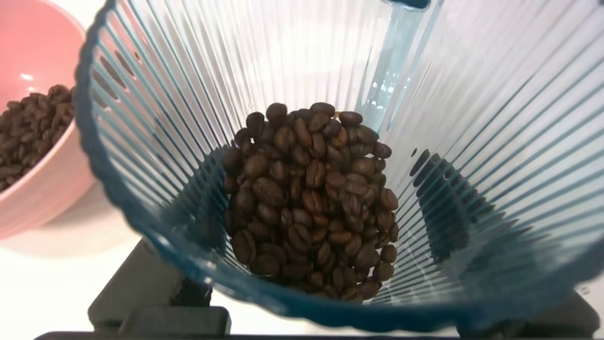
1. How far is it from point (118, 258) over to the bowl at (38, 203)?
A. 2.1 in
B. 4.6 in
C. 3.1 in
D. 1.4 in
A.
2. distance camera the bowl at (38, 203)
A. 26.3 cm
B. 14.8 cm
B.
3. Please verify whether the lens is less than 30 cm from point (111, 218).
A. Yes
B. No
A.
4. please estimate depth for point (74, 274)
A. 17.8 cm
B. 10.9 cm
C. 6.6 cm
A.
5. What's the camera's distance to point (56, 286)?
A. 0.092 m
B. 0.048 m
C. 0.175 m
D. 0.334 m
C.
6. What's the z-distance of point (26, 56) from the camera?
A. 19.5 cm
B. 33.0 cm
A.
